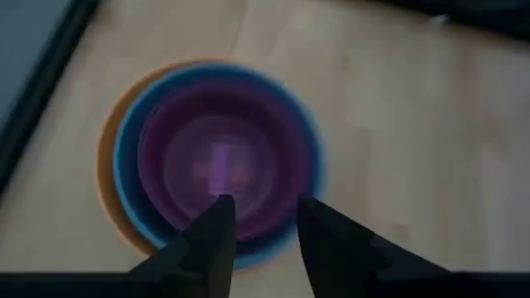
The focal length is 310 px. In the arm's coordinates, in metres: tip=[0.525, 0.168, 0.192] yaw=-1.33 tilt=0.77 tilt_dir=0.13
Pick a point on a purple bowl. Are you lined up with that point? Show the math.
Purple bowl: at (219, 165)
Spot straight below the gripper: (241, 245)
Gap right in the image: about -0.015 m
Gap up in the image: about 0.066 m
Image right, in the arm's axes = (cos(yaw), sin(yaw)) = (cos(-1.33), sin(-1.33)) = (0.238, -0.971)
Image up, in the arm's axes = (-sin(yaw), cos(yaw)) = (0.971, 0.238)
Move = gap right * image right + gap up * image up = -0.015 * (0.238, -0.971) + 0.066 * (0.971, 0.238) = (0.061, 0.030) m
Goal = tip + move = (0.525, 0.168) + (0.061, 0.030) = (0.586, 0.198) m
Length of the move = sqrt(0.061^2 + 0.030^2) = 0.068 m
Lined up (within 0.02 m)? 0.068 >= 0.02, so no
